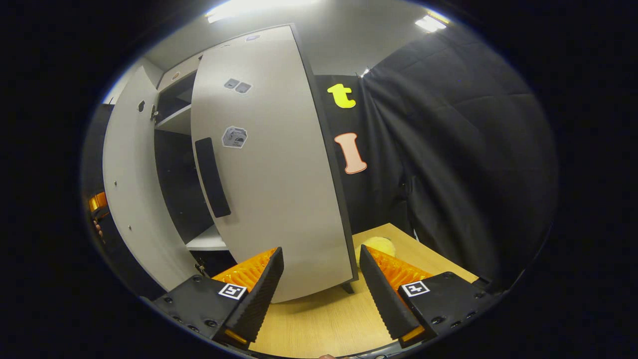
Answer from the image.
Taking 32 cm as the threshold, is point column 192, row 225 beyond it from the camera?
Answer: Yep
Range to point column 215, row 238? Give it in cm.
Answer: Roughly 40.1 cm.
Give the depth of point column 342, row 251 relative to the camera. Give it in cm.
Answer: Close to 34.1 cm.
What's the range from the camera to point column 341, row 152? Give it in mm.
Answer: Looks like 1028 mm.
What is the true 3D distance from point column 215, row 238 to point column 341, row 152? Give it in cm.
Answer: Around 90.5 cm.
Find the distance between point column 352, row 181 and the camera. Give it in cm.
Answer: About 105.8 cm from the camera.
